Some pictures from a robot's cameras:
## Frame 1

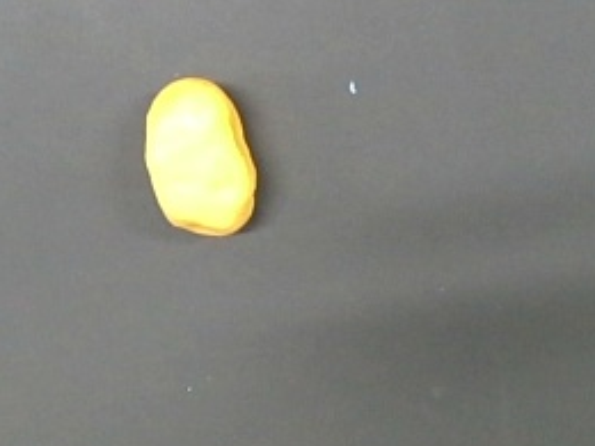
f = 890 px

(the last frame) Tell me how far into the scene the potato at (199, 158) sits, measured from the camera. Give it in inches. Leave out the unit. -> 19.8
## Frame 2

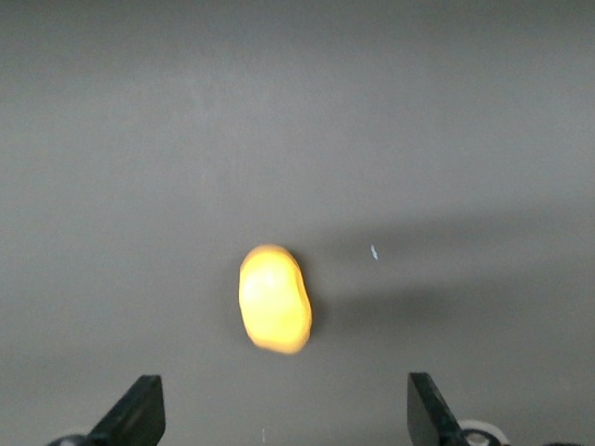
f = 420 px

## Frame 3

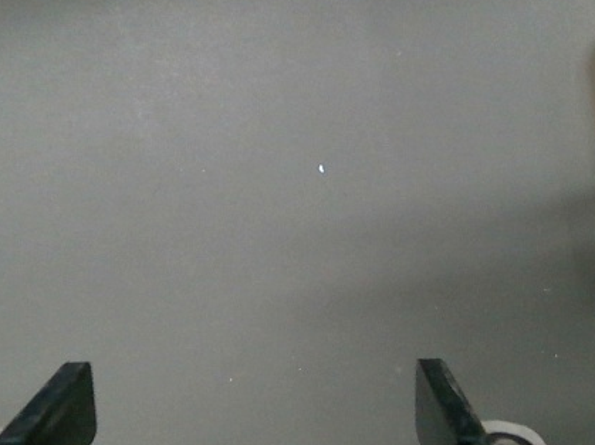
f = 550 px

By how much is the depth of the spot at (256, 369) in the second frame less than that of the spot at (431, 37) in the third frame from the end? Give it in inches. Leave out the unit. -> 4.8
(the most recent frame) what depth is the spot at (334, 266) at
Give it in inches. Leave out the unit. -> 20.3
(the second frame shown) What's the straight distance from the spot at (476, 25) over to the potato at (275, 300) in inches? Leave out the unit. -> 11.5
